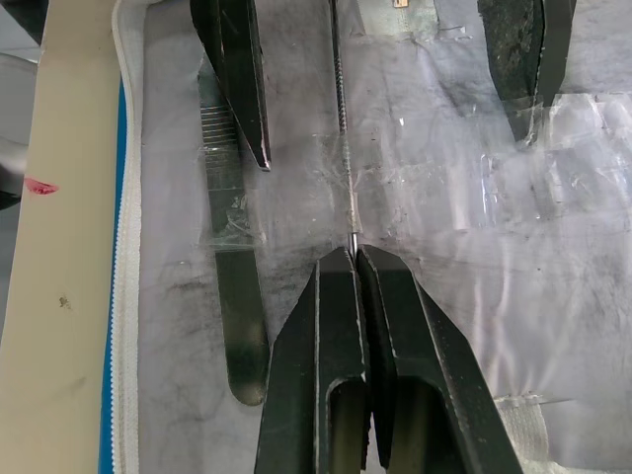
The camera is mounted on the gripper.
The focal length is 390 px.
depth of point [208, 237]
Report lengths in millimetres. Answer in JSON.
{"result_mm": 102}
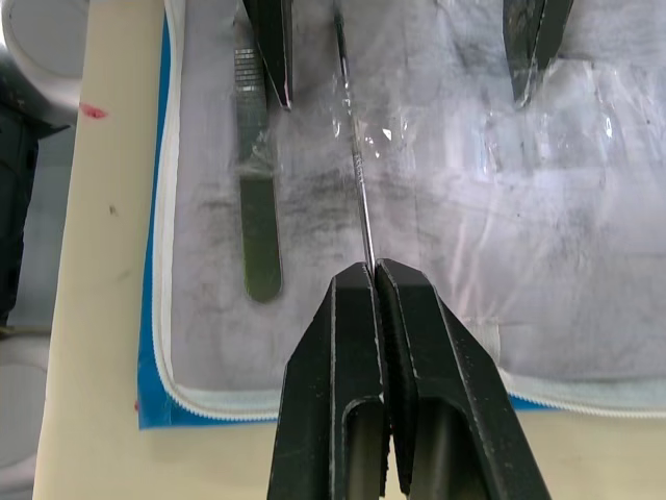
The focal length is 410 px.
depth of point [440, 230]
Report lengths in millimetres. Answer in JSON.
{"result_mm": 119}
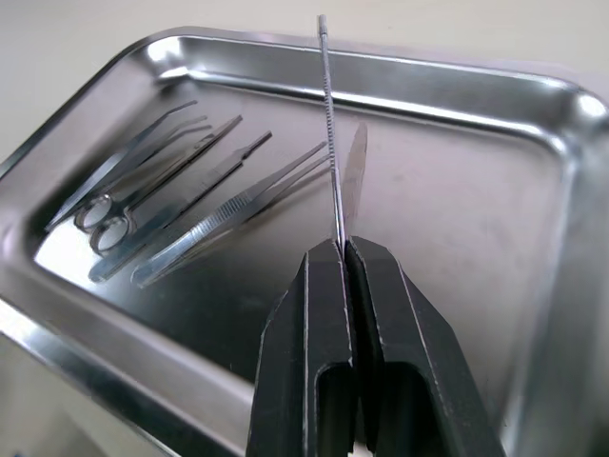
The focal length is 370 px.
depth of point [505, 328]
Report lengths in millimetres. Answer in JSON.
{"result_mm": 112}
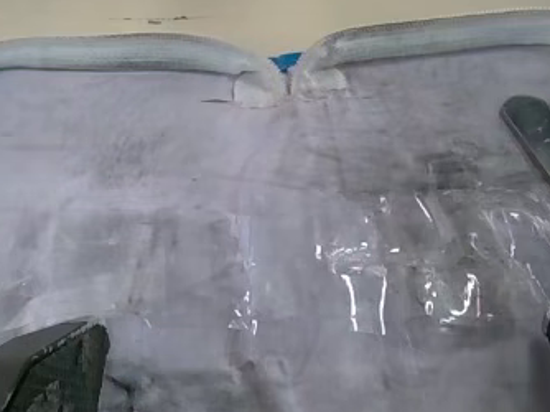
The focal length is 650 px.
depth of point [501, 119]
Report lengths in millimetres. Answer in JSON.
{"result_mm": 148}
